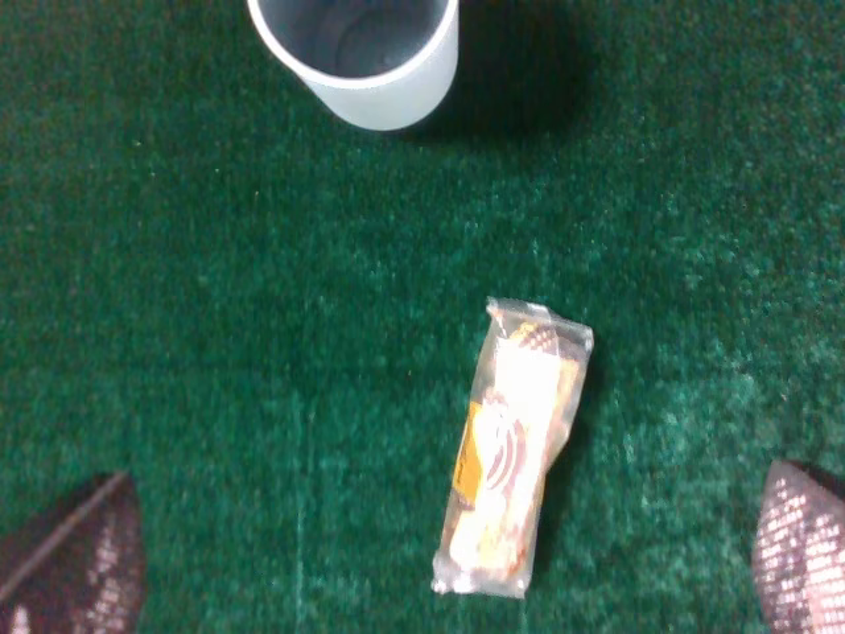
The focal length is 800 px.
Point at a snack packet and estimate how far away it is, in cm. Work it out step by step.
Location: (535, 353)
Opposite edges: (483, 593), (544, 306)
Span in the image = sqrt((544 - 483)^2 + (593 - 306)^2) = 293 px
Real span: about 13.2 cm
Distance from the camera = focal length * real span / span in the image = 800 * 13.2 / 293 = 36.0 cm
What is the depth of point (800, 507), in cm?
10.2
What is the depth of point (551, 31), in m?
0.373
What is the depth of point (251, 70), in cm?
37.9
